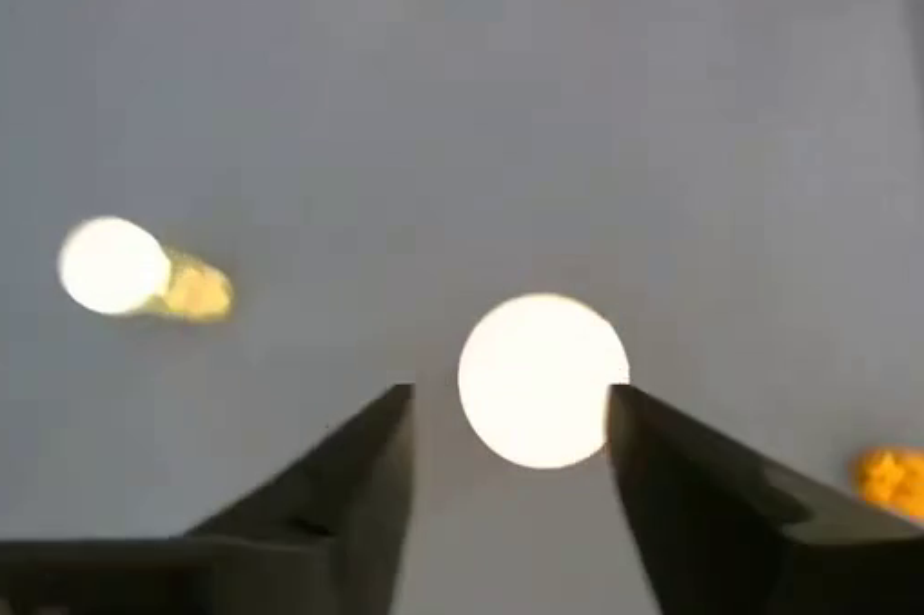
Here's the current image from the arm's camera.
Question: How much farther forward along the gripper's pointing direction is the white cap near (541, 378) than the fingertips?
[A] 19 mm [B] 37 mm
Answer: [B] 37 mm

